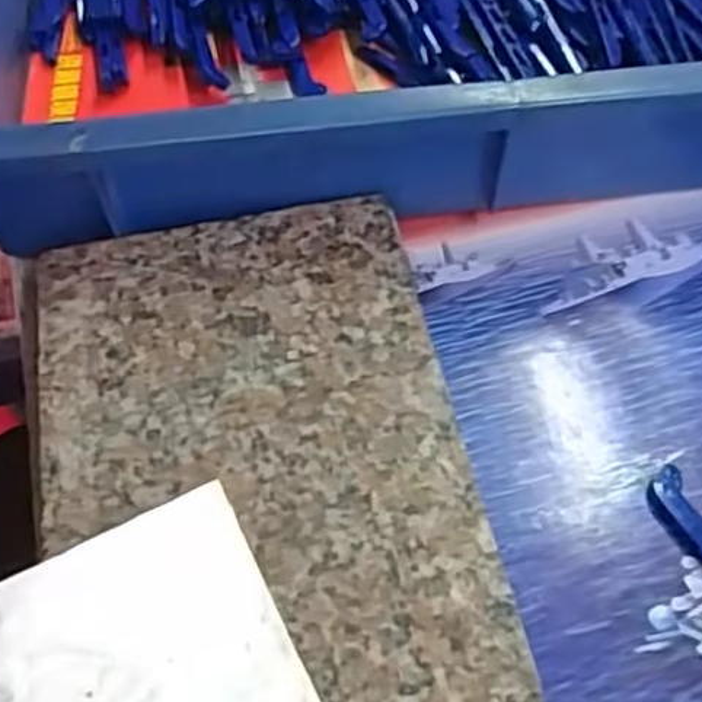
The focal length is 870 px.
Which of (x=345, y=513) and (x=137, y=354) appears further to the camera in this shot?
(x=137, y=354)

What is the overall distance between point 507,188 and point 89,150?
15.8cm

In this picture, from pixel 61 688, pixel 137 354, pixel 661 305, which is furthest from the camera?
pixel 661 305

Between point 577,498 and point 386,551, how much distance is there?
0.07 metres

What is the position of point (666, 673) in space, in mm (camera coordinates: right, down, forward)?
(93, 95, 267)

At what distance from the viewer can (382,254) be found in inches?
12.65

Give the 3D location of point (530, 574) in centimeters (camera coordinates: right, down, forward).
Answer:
(5.7, 7.0, 28.3)

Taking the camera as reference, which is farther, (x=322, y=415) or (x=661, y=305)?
(x=661, y=305)

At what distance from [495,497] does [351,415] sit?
2.23 inches

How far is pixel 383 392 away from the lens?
291 millimetres

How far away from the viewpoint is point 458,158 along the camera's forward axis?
0.31m

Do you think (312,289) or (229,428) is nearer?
(229,428)

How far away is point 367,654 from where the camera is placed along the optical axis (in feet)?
0.82

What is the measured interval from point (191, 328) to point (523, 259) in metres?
0.14

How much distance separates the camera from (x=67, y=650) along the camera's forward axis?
0.25 metres

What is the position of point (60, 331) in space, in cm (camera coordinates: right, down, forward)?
(-10.2, -0.8, 30.6)

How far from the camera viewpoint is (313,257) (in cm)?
32.3

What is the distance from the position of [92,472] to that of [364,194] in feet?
0.47

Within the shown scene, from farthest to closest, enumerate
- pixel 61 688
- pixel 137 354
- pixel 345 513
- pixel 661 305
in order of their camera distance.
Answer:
pixel 661 305, pixel 137 354, pixel 345 513, pixel 61 688

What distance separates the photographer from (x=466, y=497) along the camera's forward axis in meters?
0.27

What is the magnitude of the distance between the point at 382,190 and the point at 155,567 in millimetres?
163

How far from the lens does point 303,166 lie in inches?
12.03

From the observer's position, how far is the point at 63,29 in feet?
1.36
